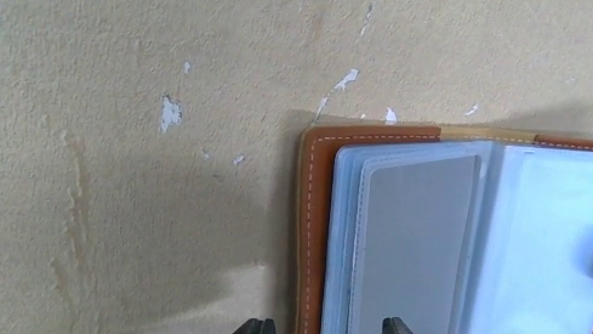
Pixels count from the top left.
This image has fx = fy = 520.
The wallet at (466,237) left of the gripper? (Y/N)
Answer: N
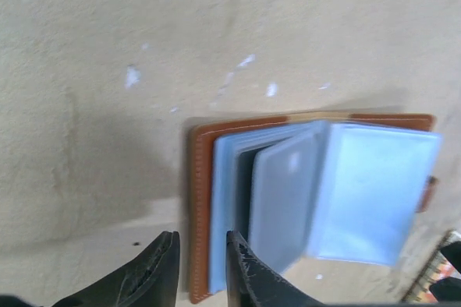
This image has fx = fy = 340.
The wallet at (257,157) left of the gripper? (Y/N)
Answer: N
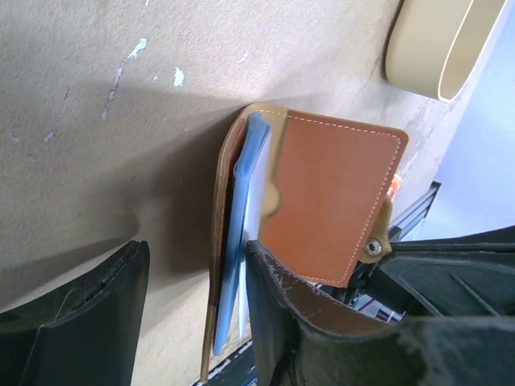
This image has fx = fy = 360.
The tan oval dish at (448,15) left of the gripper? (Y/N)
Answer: N
